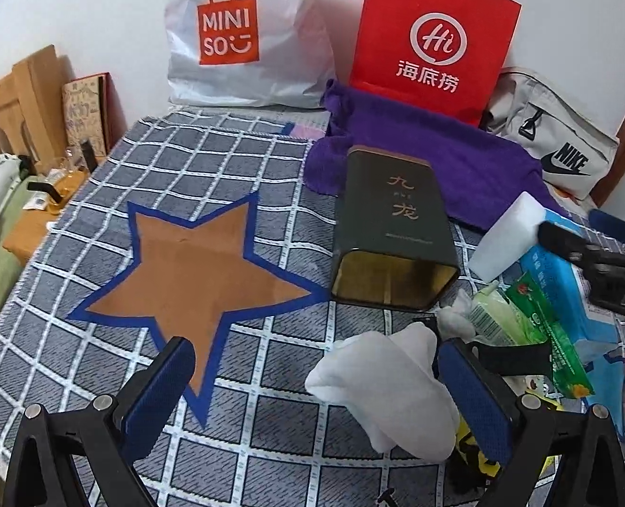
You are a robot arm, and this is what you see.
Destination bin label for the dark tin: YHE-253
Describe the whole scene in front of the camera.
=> A surface covered with a grey cloth with a white grid pattern holds a large brown star shape, a dark tin with gold characters, a crumpled white cloth and a pile of packets on the right. Behind them are a purple cloth and several bags against a pale wall. Two dark gripper fingers reach in from the bottom of the view.
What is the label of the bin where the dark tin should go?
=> The dark tin should go in the bin labelled YHE-253.
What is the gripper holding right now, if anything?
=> The gripper's jaws are open and it isn't holding anything.
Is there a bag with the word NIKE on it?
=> Yes, there is a light-coloured bag with NIKE on it at the right.
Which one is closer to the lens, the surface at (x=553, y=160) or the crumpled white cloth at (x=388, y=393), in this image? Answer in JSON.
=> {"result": "crumpled white cloth at (x=388, y=393)"}
